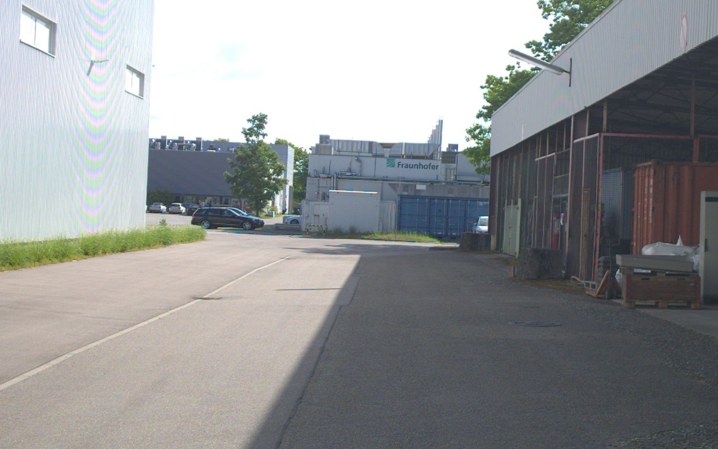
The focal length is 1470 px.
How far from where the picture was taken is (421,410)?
1141 cm

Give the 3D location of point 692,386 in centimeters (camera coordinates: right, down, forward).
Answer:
(304, 146, 1343)

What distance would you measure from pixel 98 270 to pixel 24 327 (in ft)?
45.8

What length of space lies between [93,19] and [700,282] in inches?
1099

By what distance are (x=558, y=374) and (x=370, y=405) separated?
313 centimetres

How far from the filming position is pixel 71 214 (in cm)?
4510

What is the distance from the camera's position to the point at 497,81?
7159 centimetres

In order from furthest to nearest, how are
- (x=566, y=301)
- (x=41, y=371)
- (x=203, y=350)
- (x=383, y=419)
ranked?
(x=566, y=301) → (x=203, y=350) → (x=41, y=371) → (x=383, y=419)

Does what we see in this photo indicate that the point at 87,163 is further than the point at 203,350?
Yes

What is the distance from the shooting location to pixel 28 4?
3883cm

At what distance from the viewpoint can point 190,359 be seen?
14835 millimetres

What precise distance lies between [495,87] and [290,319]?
52183 mm

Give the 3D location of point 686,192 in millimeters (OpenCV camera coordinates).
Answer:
(6247, -608, 28126)

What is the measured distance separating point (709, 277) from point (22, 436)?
1628 centimetres

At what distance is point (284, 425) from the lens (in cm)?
1048

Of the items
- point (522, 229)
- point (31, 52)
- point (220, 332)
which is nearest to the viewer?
point (220, 332)

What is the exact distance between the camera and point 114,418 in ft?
35.1

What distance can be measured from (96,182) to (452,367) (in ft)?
117

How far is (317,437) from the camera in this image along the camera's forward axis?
390 inches

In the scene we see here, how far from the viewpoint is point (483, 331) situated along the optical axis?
1886 centimetres

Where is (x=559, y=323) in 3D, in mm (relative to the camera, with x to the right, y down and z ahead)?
(2765, 1356, 20322)

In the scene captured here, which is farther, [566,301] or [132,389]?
[566,301]

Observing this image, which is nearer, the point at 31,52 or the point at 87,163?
the point at 31,52
